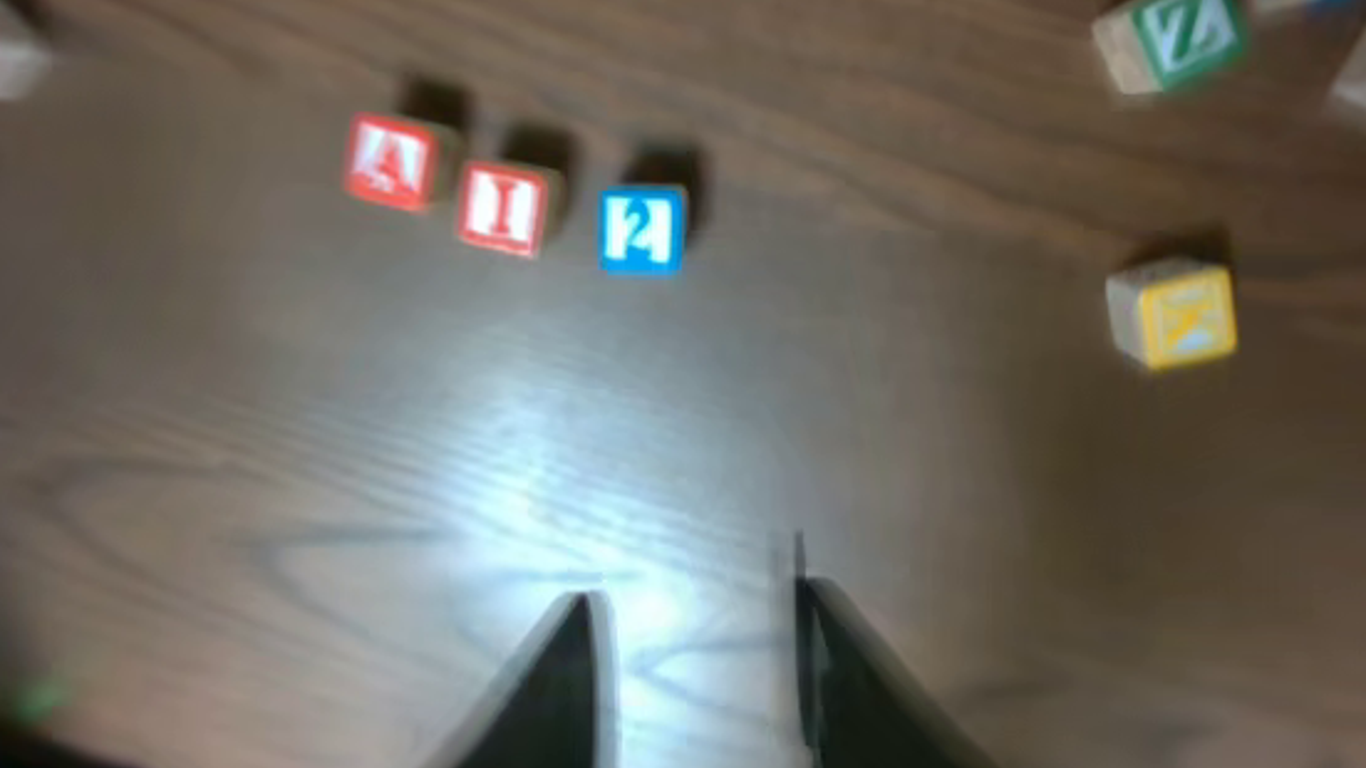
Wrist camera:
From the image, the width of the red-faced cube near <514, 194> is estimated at 3.1cm.
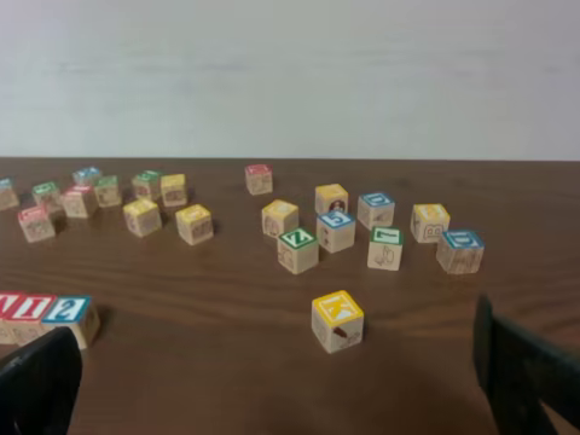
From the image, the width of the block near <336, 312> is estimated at 4.1cm.
